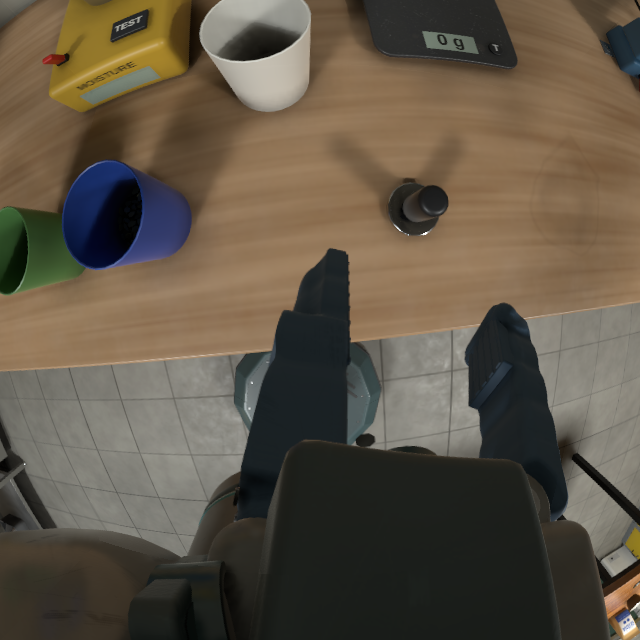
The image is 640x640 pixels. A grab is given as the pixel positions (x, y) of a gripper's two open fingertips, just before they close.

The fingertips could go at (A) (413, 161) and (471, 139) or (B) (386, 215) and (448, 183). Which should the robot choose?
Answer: B

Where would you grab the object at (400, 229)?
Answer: [[407, 181], [431, 232]]

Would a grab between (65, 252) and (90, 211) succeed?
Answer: No

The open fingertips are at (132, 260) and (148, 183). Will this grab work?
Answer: No

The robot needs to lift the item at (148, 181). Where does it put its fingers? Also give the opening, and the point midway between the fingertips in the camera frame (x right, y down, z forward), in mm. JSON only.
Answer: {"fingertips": [[127, 275], [155, 167]], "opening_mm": 90, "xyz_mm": [-143, -78, 224]}

